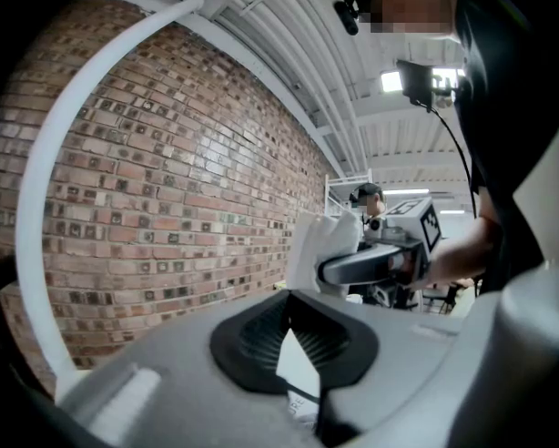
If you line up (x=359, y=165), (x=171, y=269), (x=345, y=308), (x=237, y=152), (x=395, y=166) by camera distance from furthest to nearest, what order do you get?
1. (x=359, y=165)
2. (x=395, y=166)
3. (x=237, y=152)
4. (x=171, y=269)
5. (x=345, y=308)

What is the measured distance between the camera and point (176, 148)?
48.5cm

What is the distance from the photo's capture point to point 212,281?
0.634 m

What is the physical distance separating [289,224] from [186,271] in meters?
0.876

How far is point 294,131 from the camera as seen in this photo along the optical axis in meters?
1.316

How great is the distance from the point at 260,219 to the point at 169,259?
583 mm

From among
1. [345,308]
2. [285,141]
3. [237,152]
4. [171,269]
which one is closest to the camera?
[345,308]

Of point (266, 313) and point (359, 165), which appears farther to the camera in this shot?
point (359, 165)

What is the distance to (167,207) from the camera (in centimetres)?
47.9

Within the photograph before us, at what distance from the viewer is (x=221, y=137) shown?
2.187 feet

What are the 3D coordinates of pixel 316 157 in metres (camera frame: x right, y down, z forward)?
(0.514, -0.939, 1.772)

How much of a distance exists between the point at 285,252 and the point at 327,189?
3.951 ft

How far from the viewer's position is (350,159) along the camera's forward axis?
2539mm

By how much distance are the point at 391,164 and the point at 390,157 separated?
0.147m

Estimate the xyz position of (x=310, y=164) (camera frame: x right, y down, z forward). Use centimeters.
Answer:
(38.9, -74.4, 160.3)

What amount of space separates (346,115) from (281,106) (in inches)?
43.88

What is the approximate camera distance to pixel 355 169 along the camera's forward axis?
9.505 ft

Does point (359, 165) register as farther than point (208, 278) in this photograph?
Yes

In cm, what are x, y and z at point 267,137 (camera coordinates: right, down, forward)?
(-9.8, -68.0, 97.6)

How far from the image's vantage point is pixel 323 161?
200.6 centimetres

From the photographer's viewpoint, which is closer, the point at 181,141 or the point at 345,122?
the point at 181,141

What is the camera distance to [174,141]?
0.474 meters

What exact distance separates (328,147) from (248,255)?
2.139 meters
